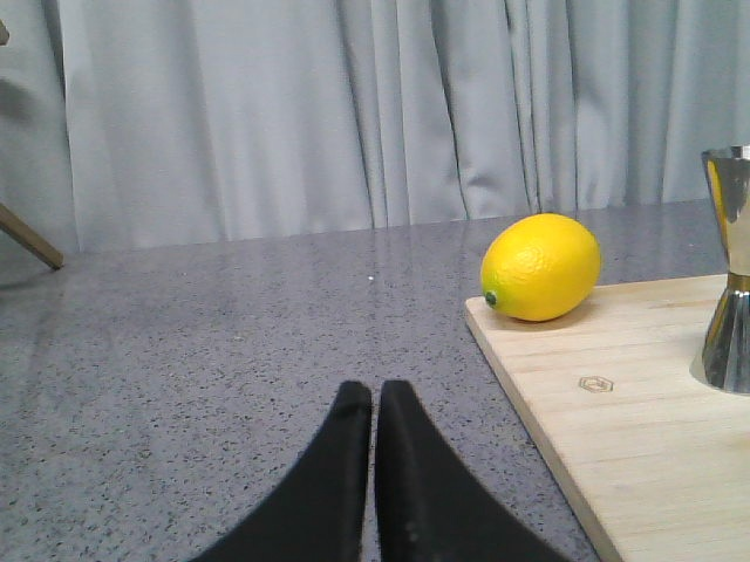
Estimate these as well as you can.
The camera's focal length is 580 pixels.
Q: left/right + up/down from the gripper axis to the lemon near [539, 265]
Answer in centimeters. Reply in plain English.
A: In the tool frame, pointing the fingers straight at the lemon near [539, 265] calls for a shift of 10.4 cm right and 5.7 cm down.
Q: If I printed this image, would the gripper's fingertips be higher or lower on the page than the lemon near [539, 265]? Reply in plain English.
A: In the image, the gripper's fingertips appear lower than the lemon near [539, 265].
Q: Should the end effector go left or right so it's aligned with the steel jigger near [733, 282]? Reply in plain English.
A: The steel jigger near [733, 282] is positioned to the gripper's right.
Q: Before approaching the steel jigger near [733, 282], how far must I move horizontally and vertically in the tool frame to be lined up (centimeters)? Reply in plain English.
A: To center the steel jigger near [733, 282] on the tool axis, the gripper moves 17.8 cm right and 4.0 cm down.
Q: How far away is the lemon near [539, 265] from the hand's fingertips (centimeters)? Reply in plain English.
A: The gap between the jaw tips and the lemon near [539, 265] is about 26.1 cm.
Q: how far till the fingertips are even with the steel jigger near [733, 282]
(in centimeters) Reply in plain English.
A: Measured along the approach axis, the fingertips are short of the steel jigger near [733, 282] by 16.4 cm.
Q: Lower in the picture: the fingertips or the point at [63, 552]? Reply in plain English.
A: The point at [63, 552] is lower in the picture.
